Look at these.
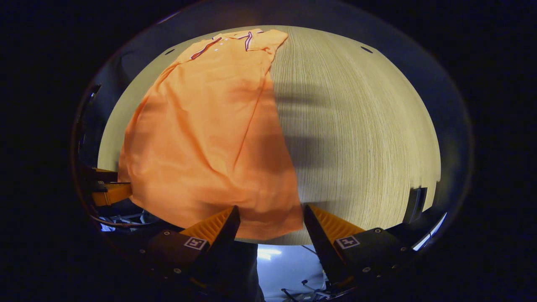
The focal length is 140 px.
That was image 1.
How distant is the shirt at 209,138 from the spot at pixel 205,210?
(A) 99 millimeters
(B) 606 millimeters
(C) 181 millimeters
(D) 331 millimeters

A

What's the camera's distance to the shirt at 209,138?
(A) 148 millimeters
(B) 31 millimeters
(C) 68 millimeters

A

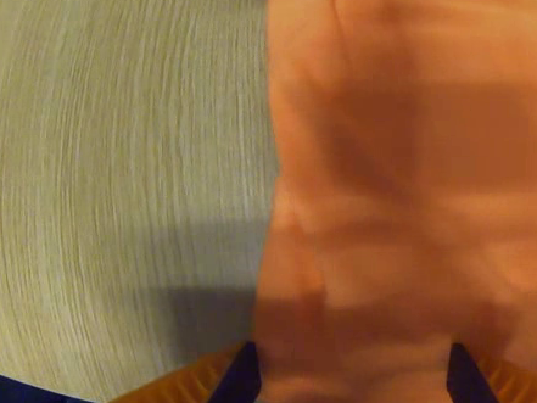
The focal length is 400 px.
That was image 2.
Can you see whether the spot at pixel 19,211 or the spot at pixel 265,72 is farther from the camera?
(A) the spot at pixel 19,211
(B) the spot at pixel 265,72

A

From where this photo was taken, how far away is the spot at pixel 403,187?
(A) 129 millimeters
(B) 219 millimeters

A

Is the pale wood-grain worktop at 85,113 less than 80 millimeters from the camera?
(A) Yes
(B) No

B

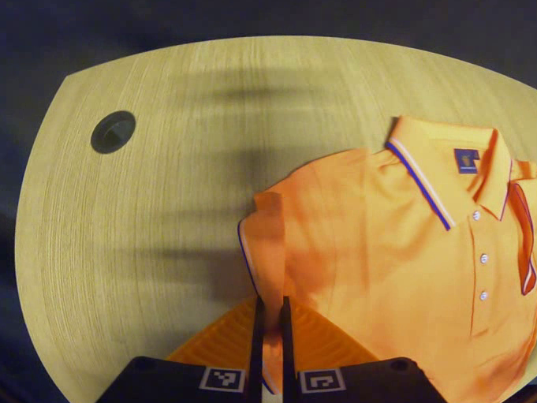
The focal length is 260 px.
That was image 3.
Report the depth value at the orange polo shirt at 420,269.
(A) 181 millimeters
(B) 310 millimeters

A

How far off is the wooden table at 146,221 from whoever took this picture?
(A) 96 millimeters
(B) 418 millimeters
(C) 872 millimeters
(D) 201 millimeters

D

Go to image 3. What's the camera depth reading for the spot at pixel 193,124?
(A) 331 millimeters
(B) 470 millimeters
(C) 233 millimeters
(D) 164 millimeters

C

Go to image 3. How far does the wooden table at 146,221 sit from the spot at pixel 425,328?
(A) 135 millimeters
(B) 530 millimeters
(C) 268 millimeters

C

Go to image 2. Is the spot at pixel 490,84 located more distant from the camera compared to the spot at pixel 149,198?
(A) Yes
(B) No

B

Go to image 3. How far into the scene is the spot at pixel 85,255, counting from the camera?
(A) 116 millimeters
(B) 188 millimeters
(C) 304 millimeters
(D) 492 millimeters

B

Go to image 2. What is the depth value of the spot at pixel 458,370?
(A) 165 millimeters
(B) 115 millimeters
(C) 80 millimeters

B

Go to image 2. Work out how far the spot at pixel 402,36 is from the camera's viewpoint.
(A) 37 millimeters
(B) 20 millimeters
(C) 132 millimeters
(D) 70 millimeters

C

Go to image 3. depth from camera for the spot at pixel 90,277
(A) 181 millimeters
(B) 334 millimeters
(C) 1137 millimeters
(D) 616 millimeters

A

